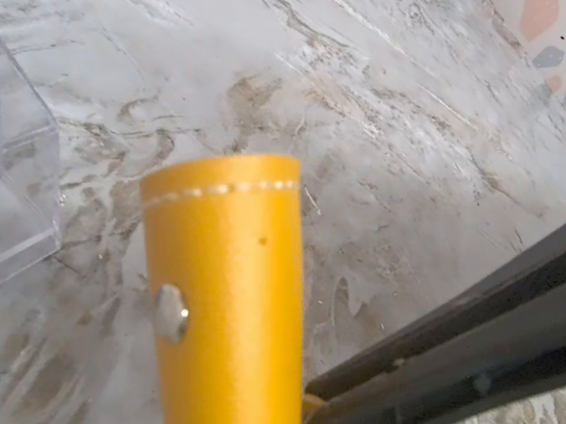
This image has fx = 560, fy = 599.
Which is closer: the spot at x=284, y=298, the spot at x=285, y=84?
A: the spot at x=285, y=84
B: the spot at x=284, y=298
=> B
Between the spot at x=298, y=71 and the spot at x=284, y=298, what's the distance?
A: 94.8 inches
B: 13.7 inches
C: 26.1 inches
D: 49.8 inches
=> B
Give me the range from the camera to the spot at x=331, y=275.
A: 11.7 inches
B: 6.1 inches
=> A
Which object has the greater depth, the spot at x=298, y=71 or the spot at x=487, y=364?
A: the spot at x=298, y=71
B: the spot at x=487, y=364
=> A
